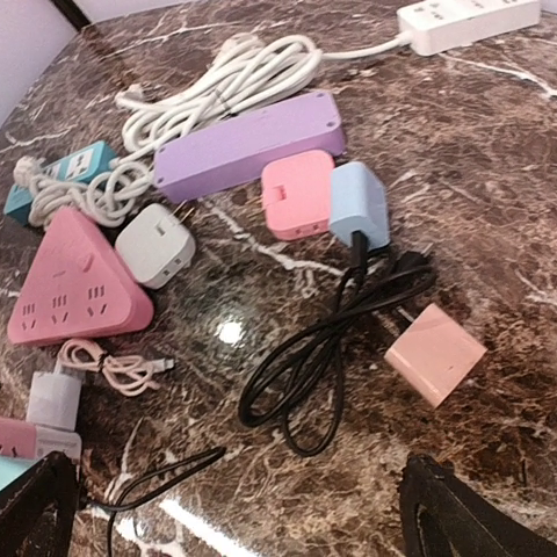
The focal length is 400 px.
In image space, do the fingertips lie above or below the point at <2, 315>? The fingertips appear below the point at <2, 315> in the photo.
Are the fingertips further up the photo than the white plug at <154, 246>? No.
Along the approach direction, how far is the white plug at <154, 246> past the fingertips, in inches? Looks like 9.0 inches.
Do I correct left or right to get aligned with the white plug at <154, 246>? Left!
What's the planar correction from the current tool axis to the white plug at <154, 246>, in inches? Go 2.7 inches to the left and 0.9 inches down.
